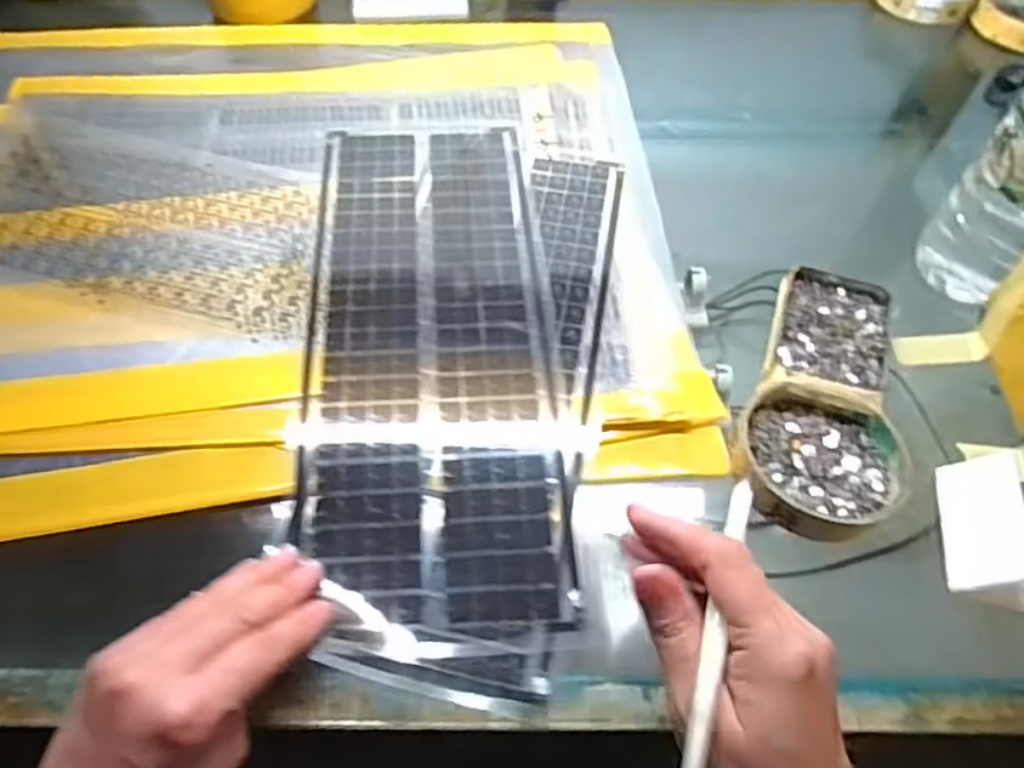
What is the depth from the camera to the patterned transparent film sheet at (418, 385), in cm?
43.1
